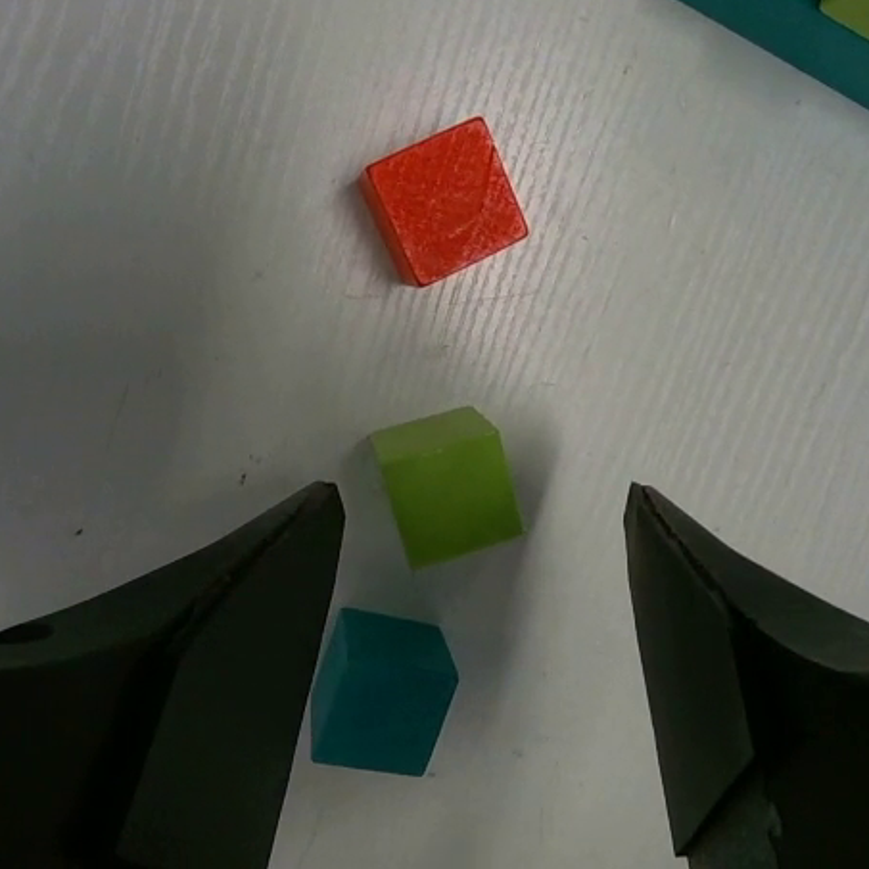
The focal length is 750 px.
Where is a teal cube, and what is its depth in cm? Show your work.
Pixel: (382, 691)
Edges: (368, 771), (398, 618)
Apparent size = sqrt((398 - 368)^2 + (771 - 618)^2) = 156 px
Physical size ≈ 3.3 cm
Distance = focal length * physical size / apparent size = 750 * 3.3 / 156 = 15.9 cm
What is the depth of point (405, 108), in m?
0.16
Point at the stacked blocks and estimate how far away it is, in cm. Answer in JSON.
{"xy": [858, 25], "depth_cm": 15.3}
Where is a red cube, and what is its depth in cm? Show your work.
Pixel: (447, 200)
Edges: (416, 142), (470, 265)
Apparent size = sqrt((470 - 416)^2 + (265 - 142)^2) = 134 px
Physical size ≈ 2.4 cm
Distance = focal length * physical size / apparent size = 750 * 2.4 / 134 = 13.4 cm
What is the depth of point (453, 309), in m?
0.17
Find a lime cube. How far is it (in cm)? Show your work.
Pixel: (449, 486)
Edges: (429, 417), (467, 552)
Apparent size = sqrt((467 - 429)^2 + (552 - 417)^2) = 140 px
Physical size ≈ 3.1 cm
Distance = focal length * physical size / apparent size = 750 * 3.1 / 140 = 16.6 cm
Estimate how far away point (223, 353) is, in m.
0.16
